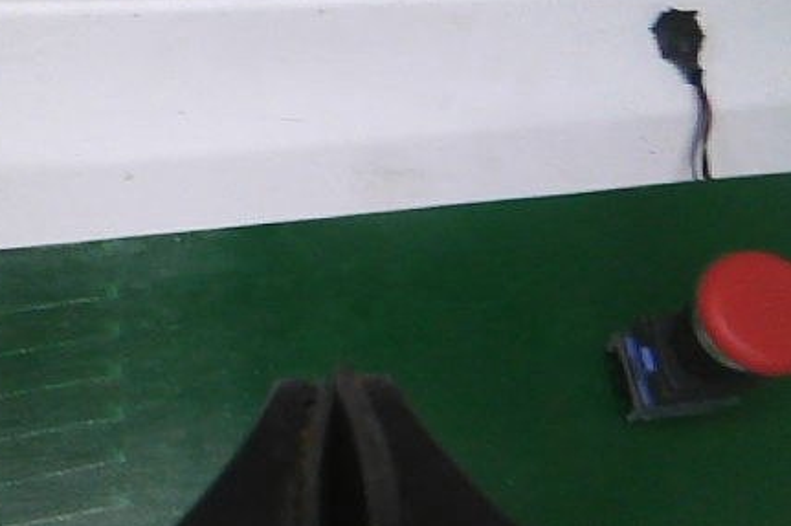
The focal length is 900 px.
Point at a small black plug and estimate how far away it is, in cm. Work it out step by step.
Position in the image: (678, 32)
Edge pixels: (670, 10), (692, 82)
Apparent span = √((692 - 670)² + (82 - 10)²) = 75 px
Real span ≈ 4.0 cm
Depth = focal length · real span / apparent span = 900 · 4.0 / 75 = 48.0 cm
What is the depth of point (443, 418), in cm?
31.4
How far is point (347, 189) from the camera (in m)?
0.428
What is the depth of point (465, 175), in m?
0.438
